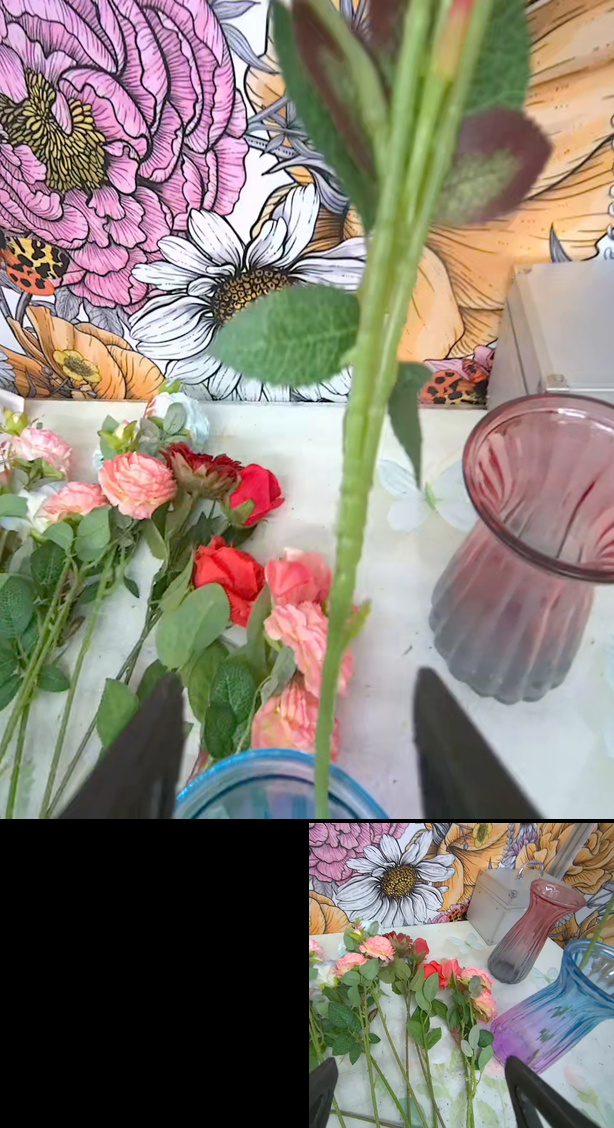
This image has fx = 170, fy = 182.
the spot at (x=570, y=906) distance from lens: 13.4in
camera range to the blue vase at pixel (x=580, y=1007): 8.9in
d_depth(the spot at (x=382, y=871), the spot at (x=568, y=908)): 2.3in
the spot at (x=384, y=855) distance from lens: 15.0in
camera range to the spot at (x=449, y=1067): 12.4in
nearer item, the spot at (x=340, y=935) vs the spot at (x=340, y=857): the spot at (x=340, y=857)
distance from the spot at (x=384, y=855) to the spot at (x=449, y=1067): 18.4in
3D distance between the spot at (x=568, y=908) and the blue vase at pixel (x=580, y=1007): 7.5in
